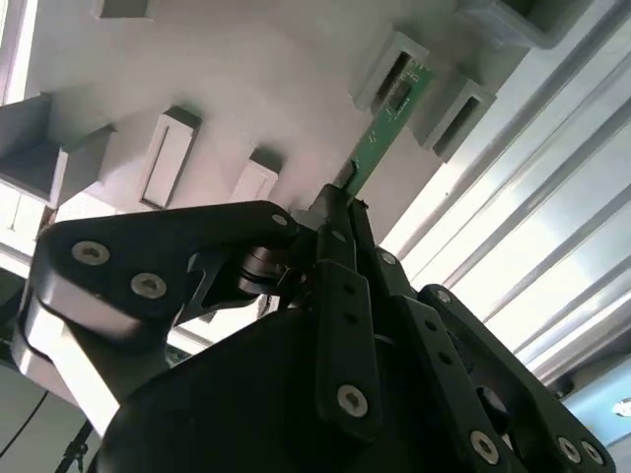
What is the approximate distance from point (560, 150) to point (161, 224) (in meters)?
0.205

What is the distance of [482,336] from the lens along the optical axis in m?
0.111

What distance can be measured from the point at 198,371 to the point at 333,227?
72 mm

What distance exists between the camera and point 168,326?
0.073 m

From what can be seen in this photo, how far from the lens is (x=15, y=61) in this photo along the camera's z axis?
198mm

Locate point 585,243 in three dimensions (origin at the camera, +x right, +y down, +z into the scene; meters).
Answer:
(0.162, 0.006, 0.232)

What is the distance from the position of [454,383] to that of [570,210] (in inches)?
7.47

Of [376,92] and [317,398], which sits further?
[376,92]

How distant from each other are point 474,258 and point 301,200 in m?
0.114

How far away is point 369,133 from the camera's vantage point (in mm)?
166

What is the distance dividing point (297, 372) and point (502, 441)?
3.9 cm

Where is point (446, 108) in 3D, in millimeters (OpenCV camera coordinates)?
(59, -55, 172)

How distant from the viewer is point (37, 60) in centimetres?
18.9

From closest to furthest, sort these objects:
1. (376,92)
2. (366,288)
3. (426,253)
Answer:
(366,288)
(376,92)
(426,253)

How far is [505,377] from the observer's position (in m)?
0.100

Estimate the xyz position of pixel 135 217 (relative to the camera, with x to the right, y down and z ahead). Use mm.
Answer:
(-41, -4, 89)

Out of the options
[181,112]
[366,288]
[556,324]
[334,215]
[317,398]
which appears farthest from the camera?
[556,324]

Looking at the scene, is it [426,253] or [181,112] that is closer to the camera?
[181,112]

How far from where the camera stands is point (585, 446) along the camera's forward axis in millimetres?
85

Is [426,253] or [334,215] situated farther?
[426,253]

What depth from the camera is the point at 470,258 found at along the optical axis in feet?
0.794

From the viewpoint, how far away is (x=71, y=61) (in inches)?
7.41

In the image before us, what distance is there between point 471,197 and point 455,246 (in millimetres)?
34
